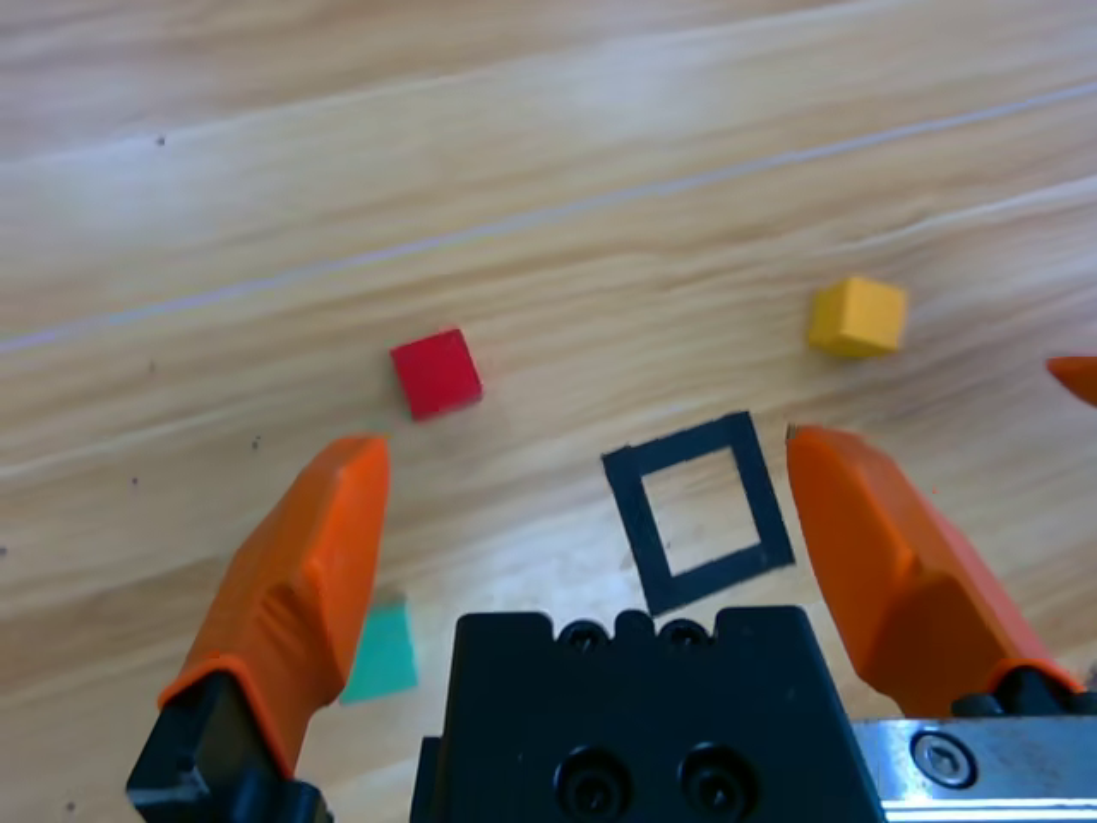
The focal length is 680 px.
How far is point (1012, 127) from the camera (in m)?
0.49
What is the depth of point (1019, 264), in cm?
48.0
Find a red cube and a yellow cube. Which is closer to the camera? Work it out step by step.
Red cube: pixel (436, 369), depth: about 36.2 cm
Yellow cube: pixel (859, 316), depth: about 40.8 cm
Depths: 36.2 < 40.8
Closer to the camera: red cube
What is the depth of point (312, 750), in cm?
36.7
